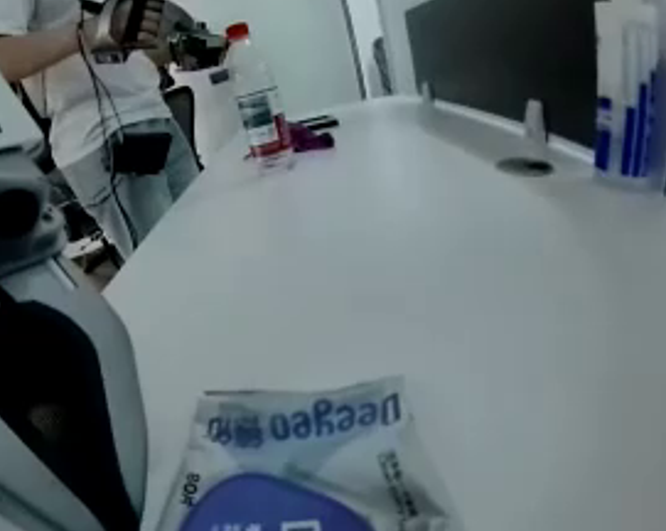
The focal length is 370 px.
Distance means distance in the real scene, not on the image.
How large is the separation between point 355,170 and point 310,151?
20.3 centimetres

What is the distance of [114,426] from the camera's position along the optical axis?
4.04 inches

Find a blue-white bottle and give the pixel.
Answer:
[627, 77]

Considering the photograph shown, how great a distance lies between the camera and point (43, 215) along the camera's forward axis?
4.18 inches

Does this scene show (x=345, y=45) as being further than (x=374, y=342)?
Yes

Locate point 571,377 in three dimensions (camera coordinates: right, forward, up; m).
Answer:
(0.125, 0.180, -0.050)

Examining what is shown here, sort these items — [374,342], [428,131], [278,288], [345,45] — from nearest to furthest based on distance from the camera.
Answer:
[374,342]
[278,288]
[428,131]
[345,45]

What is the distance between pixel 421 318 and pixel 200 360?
14.3 cm

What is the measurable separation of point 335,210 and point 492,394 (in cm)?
28.1

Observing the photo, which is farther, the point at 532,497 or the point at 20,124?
the point at 532,497

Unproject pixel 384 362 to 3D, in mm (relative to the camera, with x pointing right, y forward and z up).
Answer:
(29, 202, -52)

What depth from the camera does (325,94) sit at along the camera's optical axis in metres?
2.252

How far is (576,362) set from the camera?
188mm

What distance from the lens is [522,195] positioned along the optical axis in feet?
1.293

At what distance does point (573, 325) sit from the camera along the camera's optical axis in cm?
21.3

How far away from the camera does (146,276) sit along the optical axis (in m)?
0.353

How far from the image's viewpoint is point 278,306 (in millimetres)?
266

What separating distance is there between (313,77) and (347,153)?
181.7 cm
